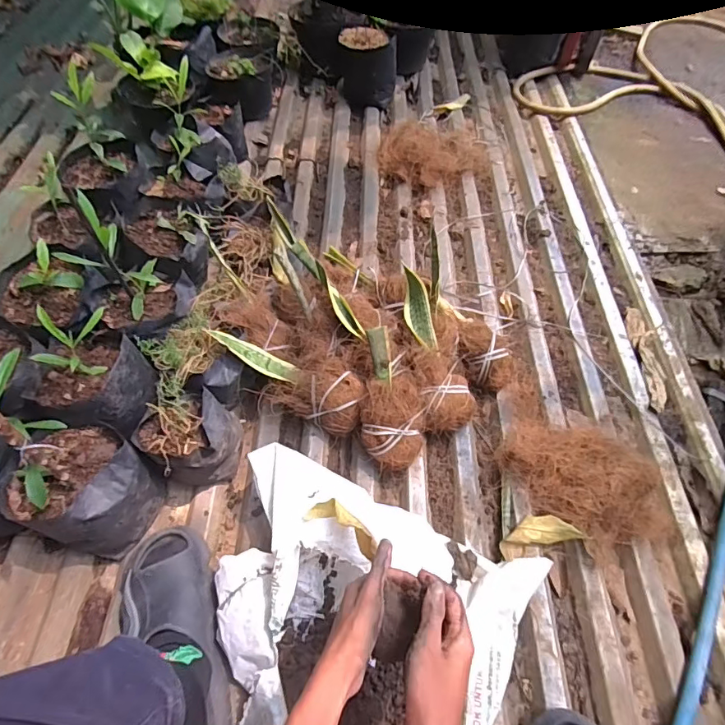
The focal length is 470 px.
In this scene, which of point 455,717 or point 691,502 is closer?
point 455,717

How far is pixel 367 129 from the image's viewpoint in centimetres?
125.9

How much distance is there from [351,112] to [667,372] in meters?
1.034

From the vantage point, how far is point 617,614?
66.6 centimetres

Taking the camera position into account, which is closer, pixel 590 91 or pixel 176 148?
pixel 176 148

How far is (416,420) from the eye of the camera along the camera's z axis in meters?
0.735

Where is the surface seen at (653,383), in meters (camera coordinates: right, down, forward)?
(0.529, 0.038, 0.852)

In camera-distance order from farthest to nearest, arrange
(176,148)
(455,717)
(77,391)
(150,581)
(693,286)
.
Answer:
(693,286), (176,148), (77,391), (150,581), (455,717)

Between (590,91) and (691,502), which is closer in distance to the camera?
(691,502)

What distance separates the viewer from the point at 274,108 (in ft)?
4.248

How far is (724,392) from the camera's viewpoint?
89.3cm

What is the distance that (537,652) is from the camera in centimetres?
62.5

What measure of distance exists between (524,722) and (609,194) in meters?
1.098

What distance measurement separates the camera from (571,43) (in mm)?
1393

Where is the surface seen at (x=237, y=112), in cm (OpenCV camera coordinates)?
(-29.4, -58.7, 109.8)

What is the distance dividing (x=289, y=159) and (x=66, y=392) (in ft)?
2.568

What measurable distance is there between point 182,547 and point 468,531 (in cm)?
41.5

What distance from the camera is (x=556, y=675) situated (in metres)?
0.610

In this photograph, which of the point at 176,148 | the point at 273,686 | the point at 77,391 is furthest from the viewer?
the point at 176,148

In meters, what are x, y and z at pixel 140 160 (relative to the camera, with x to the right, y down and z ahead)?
(-0.425, -0.387, 0.899)

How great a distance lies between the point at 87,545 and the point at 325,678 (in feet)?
1.267

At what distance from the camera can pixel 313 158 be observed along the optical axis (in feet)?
3.893

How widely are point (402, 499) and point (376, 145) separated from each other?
3.000 feet
